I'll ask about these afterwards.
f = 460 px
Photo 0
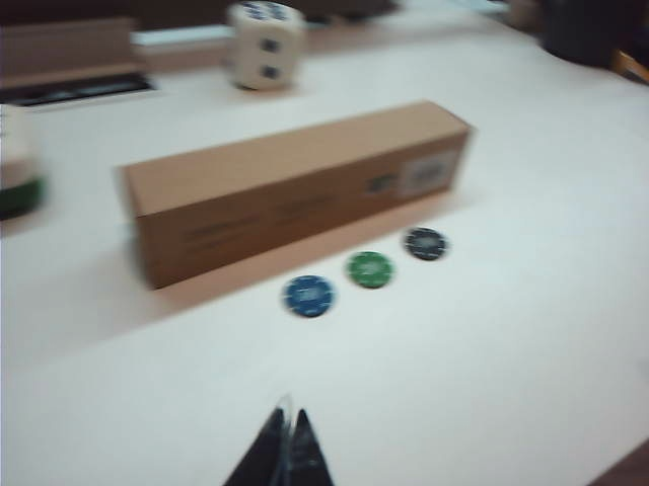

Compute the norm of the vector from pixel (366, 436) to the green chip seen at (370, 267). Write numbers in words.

Fourteen centimetres

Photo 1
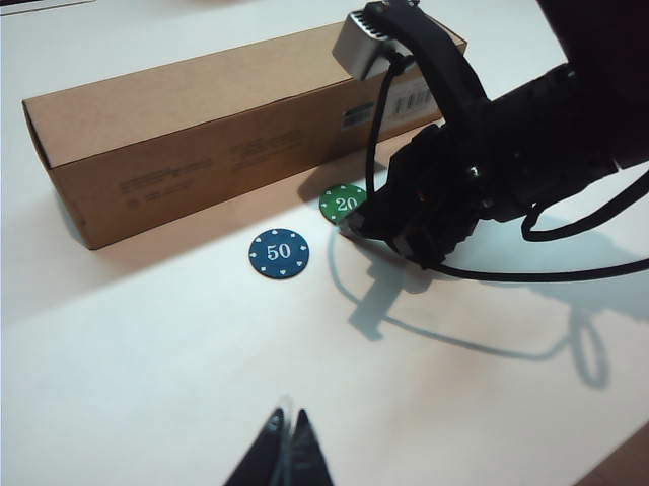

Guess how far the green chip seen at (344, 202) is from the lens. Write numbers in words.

Thirty-two centimetres

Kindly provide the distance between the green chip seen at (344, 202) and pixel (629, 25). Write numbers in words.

Twenty centimetres

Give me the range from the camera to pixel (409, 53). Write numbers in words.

Twenty-three centimetres

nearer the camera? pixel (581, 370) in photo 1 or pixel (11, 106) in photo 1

Pixel (581, 370) in photo 1

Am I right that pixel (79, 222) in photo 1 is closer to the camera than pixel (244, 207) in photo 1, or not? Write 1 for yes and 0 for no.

1

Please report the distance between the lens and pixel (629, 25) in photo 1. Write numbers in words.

Sixteen centimetres

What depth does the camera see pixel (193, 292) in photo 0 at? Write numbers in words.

Thirty-four centimetres

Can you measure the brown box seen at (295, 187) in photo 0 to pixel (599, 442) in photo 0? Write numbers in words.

Twenty-six centimetres

